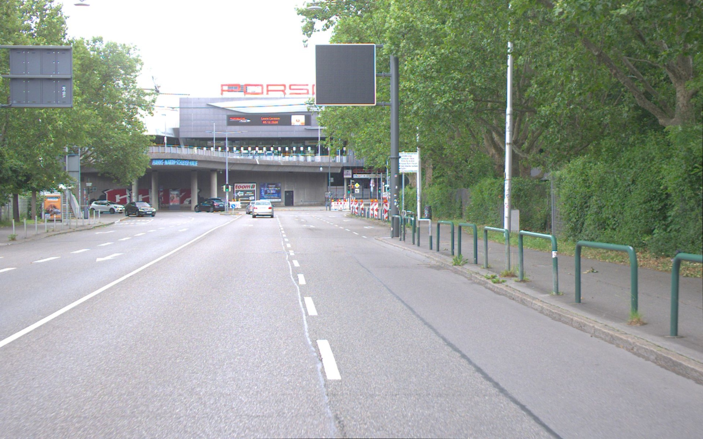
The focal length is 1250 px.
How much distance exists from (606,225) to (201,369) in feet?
76.7

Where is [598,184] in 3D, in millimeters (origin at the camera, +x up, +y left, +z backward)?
(825, -6856, -34543)

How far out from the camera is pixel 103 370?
1137 cm

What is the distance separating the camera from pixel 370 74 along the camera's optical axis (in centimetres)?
4916

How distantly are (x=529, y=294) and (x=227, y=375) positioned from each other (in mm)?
9604

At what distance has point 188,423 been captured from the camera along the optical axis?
8.66 metres

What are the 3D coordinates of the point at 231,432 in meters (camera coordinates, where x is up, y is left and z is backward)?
(-1.43, 0.78, -8.31)

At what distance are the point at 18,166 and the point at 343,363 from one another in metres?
55.0

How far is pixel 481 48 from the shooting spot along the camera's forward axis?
1559 inches

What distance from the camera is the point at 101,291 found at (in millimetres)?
21090

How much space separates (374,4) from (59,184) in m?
22.0

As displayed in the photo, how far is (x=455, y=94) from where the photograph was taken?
4522cm

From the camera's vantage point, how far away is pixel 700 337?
532 inches

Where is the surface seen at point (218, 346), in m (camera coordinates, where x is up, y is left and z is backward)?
(-1.37, 1.37, -13.17)

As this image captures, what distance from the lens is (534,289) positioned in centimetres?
2051

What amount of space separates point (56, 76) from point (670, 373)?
40794 mm

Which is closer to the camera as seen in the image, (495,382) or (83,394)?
(83,394)

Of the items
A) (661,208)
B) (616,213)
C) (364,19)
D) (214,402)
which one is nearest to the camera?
(214,402)

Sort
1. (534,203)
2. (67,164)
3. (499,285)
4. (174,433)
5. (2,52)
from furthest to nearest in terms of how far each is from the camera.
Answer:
(67,164) > (534,203) > (2,52) > (499,285) > (174,433)

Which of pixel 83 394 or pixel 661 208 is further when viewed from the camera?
pixel 661 208

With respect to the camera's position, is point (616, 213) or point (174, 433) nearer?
point (174, 433)

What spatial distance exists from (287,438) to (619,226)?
2487 centimetres

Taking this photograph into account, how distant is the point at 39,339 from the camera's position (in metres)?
13.9
